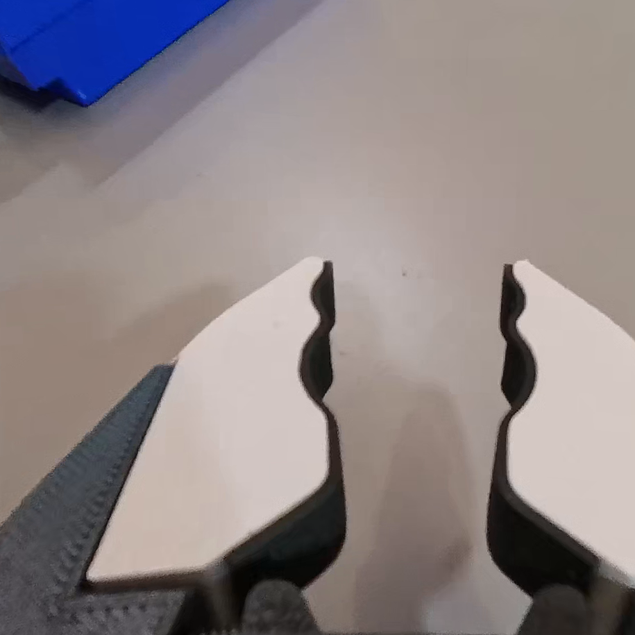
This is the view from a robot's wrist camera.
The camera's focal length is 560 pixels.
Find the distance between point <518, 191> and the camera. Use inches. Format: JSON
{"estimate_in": 8.9}
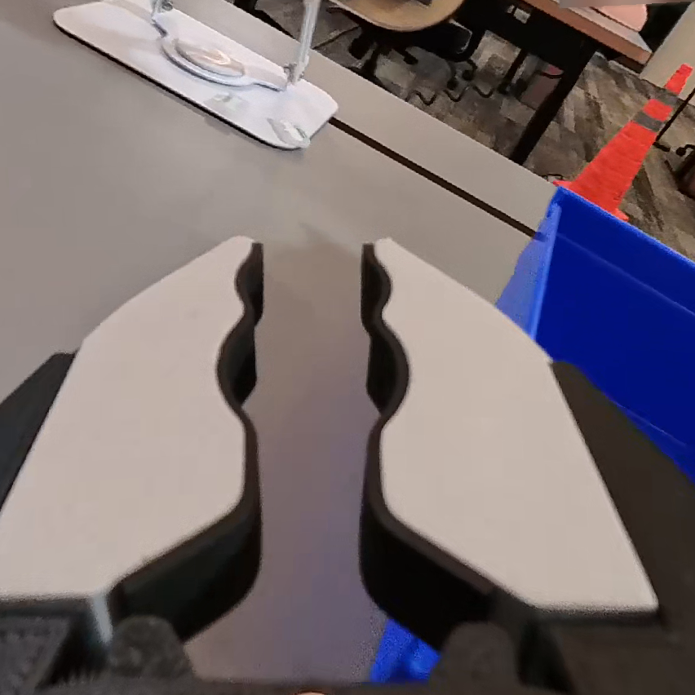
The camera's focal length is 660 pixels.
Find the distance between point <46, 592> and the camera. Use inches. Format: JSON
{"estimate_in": 2.6}
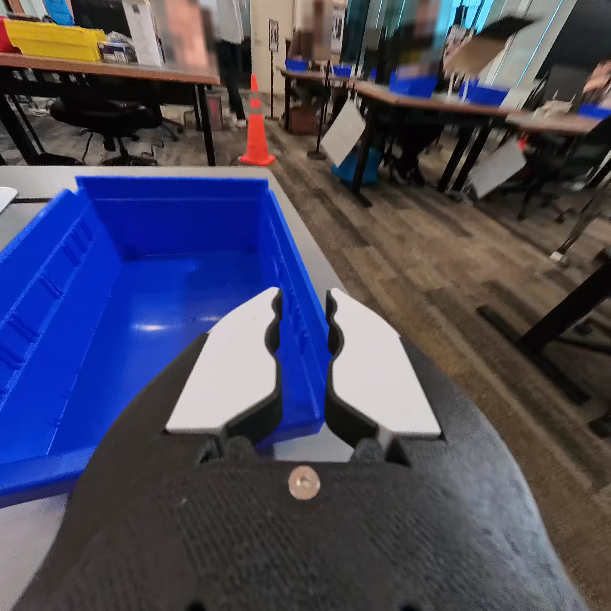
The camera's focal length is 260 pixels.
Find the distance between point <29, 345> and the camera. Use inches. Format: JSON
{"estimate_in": 7.4}
